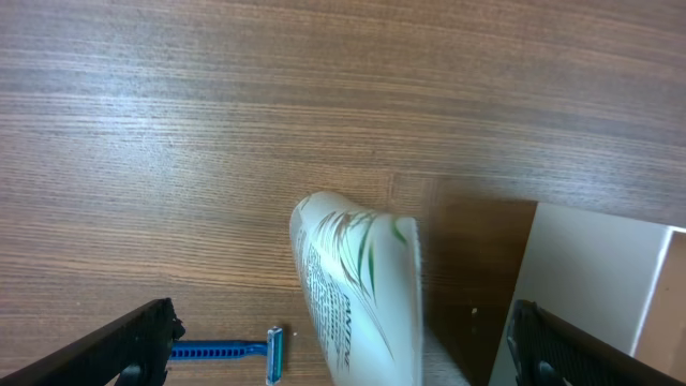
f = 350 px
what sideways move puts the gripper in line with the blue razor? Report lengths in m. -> left 0.115
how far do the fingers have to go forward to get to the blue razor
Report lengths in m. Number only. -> 0.109
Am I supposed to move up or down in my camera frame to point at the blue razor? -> down
